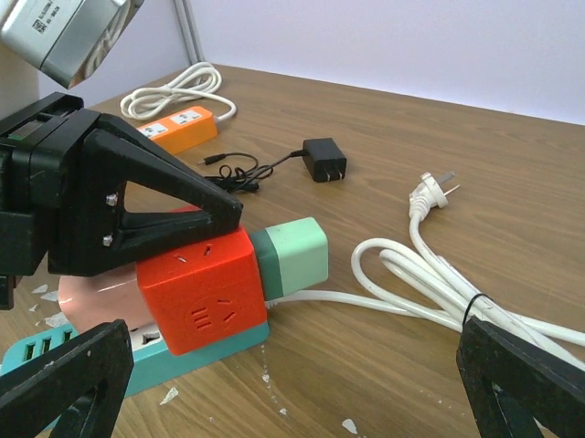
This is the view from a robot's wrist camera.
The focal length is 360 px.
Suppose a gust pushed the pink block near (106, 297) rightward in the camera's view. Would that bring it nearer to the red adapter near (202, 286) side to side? yes
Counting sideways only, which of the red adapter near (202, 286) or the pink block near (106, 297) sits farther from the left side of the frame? the red adapter
